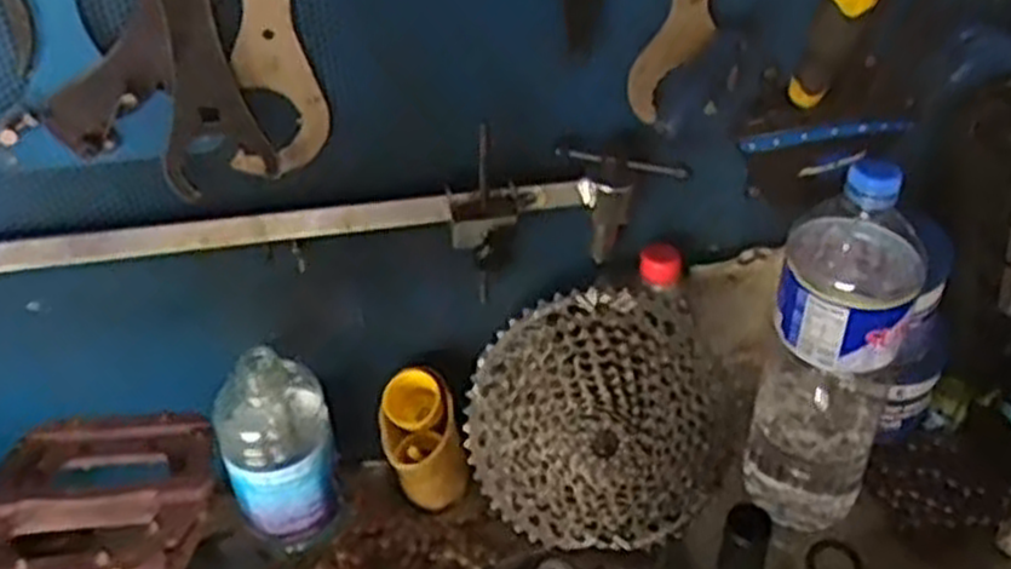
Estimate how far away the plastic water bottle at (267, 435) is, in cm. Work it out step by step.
Endpoints: (254, 346), (300, 549)
True span ~ 15.0 cm
Span in the image = sqrt((300 - 254)**2 + (549 - 346)**2) = 208 px
Focal length ~ 930 px
Distance from the camera = focal length * true span / span in the image = 930 * 15.0 / 208 = 67.1 cm
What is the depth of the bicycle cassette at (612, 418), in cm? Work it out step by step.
Endpoints: (464, 410), (728, 410)
True span ~ 19.1 cm
Span in the image = 728 - 464 = 264 px
Distance from the camera = focal length * true span / span in the image = 930 * 19.1 / 264 = 67.3 cm
